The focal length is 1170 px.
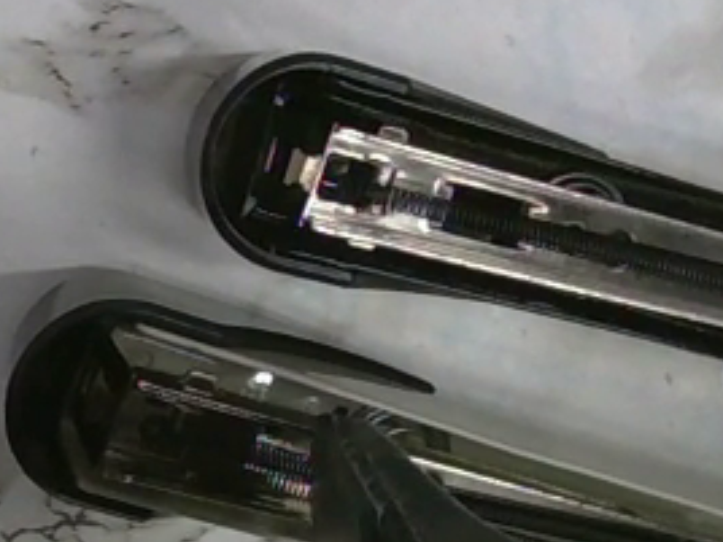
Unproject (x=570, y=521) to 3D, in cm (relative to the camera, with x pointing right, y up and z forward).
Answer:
(3.0, -3.8, 18.0)

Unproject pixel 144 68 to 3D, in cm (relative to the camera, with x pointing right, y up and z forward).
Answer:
(-3.0, 2.8, 15.8)

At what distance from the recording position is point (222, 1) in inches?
6.30

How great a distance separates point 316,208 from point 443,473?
4.8cm

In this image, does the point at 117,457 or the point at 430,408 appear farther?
the point at 430,408

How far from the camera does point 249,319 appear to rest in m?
0.174

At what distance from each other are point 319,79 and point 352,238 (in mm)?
20

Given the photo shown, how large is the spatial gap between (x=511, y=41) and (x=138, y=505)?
0.087 m

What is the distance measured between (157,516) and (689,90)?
0.346 ft

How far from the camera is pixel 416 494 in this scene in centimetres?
11.3

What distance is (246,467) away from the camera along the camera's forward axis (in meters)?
0.157

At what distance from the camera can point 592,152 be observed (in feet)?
0.534

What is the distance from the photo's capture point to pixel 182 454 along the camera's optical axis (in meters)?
0.154

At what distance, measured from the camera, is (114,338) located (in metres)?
0.148

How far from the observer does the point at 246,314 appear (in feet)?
0.568

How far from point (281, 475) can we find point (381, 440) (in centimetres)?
3.1

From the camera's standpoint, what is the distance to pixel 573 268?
0.161 meters

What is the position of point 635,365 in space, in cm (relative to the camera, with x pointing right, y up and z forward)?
(4.4, -1.6, 20.2)

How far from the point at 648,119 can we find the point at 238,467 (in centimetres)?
8.6
